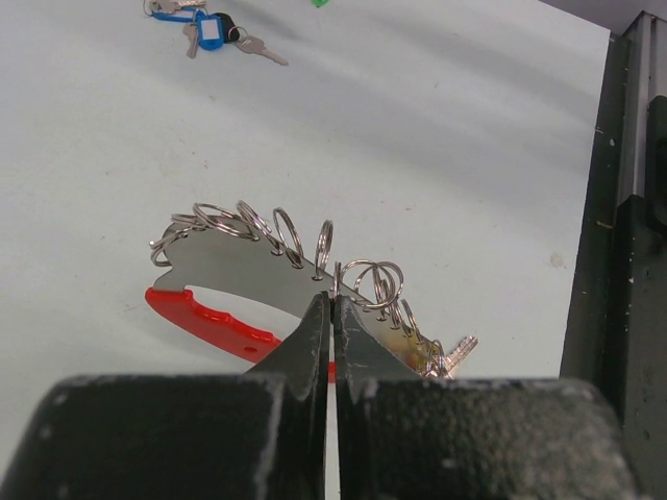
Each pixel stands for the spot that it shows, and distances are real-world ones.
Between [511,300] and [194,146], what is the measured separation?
0.860ft

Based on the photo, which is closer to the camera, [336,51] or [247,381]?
[247,381]

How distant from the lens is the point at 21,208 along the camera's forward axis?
26.0 cm

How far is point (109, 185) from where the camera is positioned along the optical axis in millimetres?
280

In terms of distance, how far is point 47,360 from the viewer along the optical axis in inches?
8.55

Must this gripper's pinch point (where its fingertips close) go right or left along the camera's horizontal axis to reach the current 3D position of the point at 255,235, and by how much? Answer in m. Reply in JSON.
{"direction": "left", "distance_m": 0.029}

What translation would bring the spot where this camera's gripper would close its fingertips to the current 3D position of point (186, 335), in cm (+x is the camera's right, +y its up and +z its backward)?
(-8.6, -3.1, -8.8)

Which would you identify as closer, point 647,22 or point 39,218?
point 39,218

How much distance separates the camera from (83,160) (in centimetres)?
28.7

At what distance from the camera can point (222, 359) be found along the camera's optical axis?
23.3cm

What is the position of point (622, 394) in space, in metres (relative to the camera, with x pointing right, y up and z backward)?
(0.188, -0.093, -0.266)

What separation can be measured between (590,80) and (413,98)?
233 mm

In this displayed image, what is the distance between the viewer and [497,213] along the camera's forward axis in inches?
13.05

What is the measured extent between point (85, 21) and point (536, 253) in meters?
0.437

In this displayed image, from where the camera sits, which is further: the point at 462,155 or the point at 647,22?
the point at 647,22

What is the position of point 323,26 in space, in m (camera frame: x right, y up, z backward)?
(-0.014, 0.236, -0.421)

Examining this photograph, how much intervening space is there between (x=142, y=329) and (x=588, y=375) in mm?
294

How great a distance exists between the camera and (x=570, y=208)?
1.144 ft

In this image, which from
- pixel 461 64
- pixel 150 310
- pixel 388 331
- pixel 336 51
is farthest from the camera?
pixel 461 64

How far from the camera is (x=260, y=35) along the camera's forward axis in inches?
15.59

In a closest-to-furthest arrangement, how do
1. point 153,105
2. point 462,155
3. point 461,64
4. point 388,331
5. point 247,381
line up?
1. point 247,381
2. point 388,331
3. point 153,105
4. point 462,155
5. point 461,64

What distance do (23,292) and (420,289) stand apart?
244 millimetres

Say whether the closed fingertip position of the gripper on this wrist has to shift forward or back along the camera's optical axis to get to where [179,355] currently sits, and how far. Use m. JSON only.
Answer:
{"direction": "forward", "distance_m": 0.081}

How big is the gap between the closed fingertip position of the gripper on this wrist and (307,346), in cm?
5.6

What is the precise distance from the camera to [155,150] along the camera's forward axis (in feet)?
0.995

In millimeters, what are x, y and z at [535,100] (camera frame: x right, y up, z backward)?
(206, 159, -421)

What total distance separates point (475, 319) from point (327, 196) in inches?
5.44
